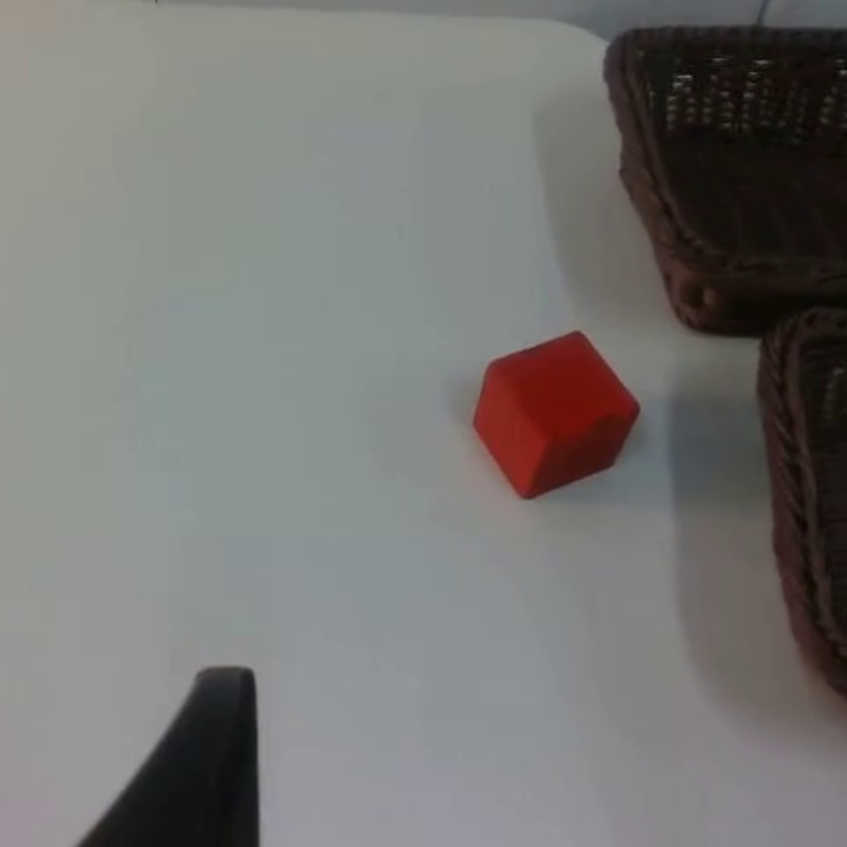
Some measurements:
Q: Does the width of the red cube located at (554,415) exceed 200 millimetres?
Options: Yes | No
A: No
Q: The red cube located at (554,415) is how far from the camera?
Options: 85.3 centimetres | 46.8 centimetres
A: 46.8 centimetres
